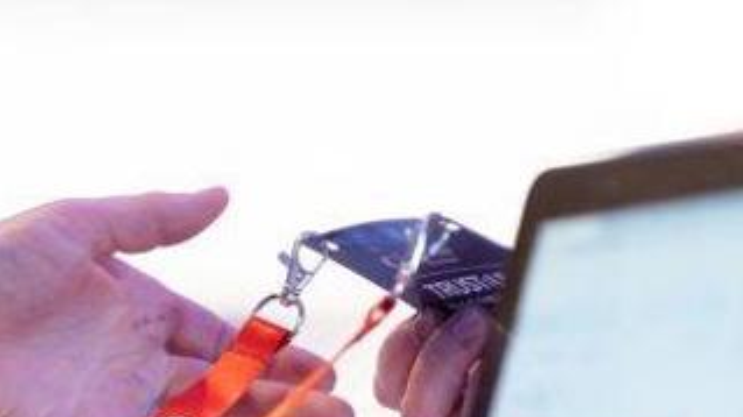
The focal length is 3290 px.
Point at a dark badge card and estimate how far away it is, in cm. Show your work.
Pixel: (439, 266)
Opposite edges: (310, 236), (506, 280)
Apparent size = √((506 − 310)² + (280 − 236)²) = 201 px
Real size ≈ 7.5 cm
Depth = focal length × real size ÷ apparent size = 3290 × 7.5 ÷ 201 = 122.8 cm
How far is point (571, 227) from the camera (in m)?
1.192
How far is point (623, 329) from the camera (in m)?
1.146
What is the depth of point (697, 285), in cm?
114.2
